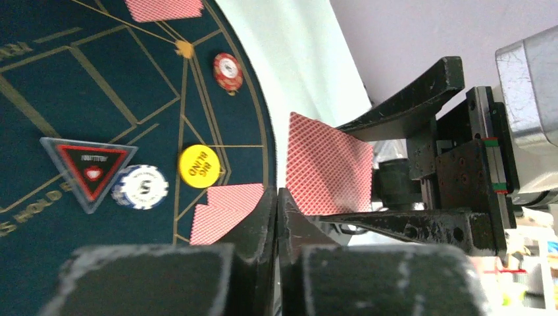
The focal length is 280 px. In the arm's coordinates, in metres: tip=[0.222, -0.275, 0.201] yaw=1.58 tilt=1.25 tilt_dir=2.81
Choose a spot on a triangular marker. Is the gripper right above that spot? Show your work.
Triangular marker: pixel (87, 161)
Where the gripper would land: (155, 205)
Offset right in the image ≈ -0.054 m
Offset up in the image ≈ 0.036 m
Image right, in the arm's axes = (cos(yaw), sin(yaw)) = (cos(1.58), sin(1.58)) = (-0.009, 1.000)
Image up, in the arm's axes = (-sin(yaw), cos(yaw)) = (-1.000, -0.009)
Move = offset right × image right + offset up × image up = -0.054 × (-0.009, 1.000) + 0.036 × (-1.000, -0.009) = (-0.036, -0.054) m
New position = tip + move = (0.222, -0.275) + (-0.036, -0.054) = (0.186, -0.329) m
Distance to move = √((-0.036)² + (-0.054)²) = 0.065 m
Lined up (within 0.02 m)? 0.065 ≥ 0.02, so no
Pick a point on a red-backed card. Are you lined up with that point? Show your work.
Red-backed card: pixel (328, 156)
Where the gripper would land: (155, 205)
Offset right in the image ≈ 0.060 m
Offset up in the image ≈ 0.031 m
Image right, in the arm's axes = (cos(yaw), sin(yaw)) = (cos(1.58), sin(1.58)) = (-0.009, 1.000)
Image up, in the arm's axes = (-sin(yaw), cos(yaw)) = (-1.000, -0.009)
Move = offset right × image right + offset up × image up = 0.060 × (-0.009, 1.000) + 0.031 × (-1.000, -0.009) = (-0.032, 0.060) m
New position = tip + move = (0.222, -0.275) + (-0.032, 0.060) = (0.190, -0.215) m
Distance to move = √((-0.032)² + 0.060²) = 0.068 m
Lined up (within 0.02 m)? 0.068 ≥ 0.02, so no
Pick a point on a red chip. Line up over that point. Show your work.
Red chip: pixel (227, 72)
Where the gripper would land: (155, 205)
Offset right in the image ≈ 0.085 m
Offset up in the image ≈ 0.176 m
Image right, in the arm's axes = (cos(yaw), sin(yaw)) = (cos(1.58), sin(1.58)) = (-0.009, 1.000)
Image up, in the arm's axes = (-sin(yaw), cos(yaw)) = (-1.000, -0.009)
Move = offset right × image right + offset up × image up = 0.085 × (-0.009, 1.000) + 0.176 × (-1.000, -0.009) = (-0.177, 0.083) m
New position = tip + move = (0.222, -0.275) + (-0.177, 0.083) = (0.045, -0.192) m
Distance to move = √((-0.177)² + 0.083²) = 0.195 m
Lined up already (within 0.02 m)? 0.195 ≥ 0.02, so no
